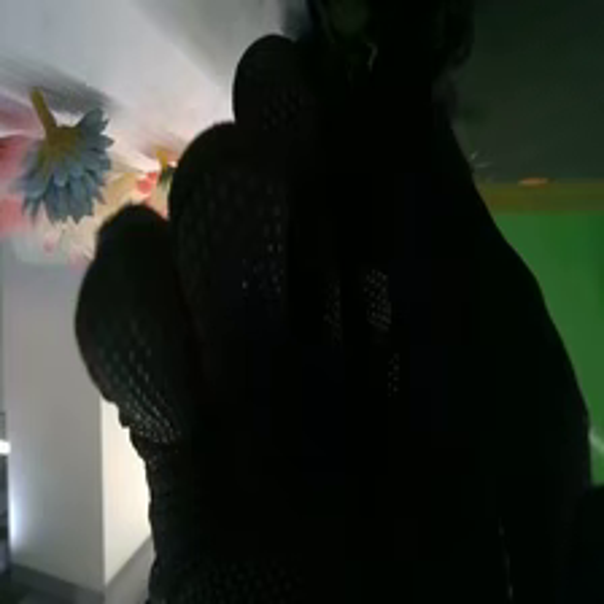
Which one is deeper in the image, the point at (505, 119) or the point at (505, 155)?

point at (505, 155)

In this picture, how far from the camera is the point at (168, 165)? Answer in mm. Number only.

180

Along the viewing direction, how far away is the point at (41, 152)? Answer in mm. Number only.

121

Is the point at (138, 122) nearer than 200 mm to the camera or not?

Yep

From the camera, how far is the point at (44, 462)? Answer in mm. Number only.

2676

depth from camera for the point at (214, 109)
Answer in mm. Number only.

133

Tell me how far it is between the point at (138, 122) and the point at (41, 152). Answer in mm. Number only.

38

